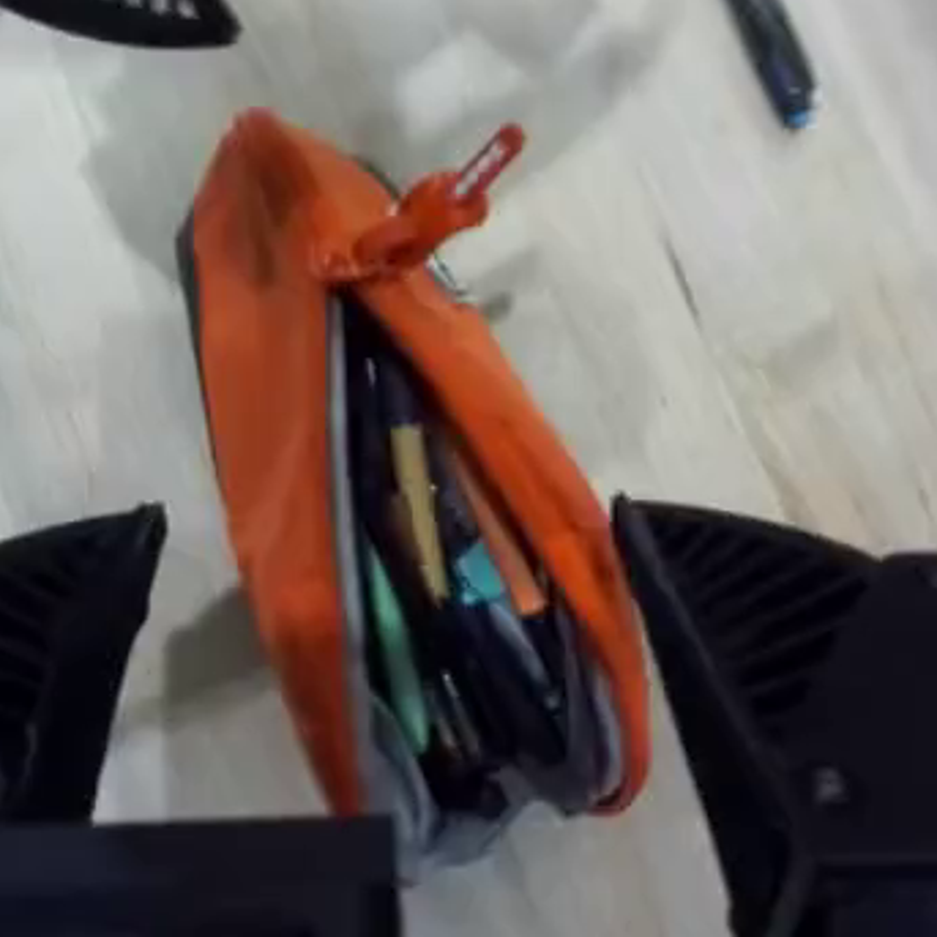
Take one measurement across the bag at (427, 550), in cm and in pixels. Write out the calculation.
True size ≈ 20.6 cm
Opposite edges: (326, 143), (497, 833)
Size in the image = √((497 − 326)² + (833 − 143)²) = 711 px
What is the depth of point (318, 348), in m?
0.260
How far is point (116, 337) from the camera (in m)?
0.355
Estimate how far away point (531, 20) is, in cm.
36.5
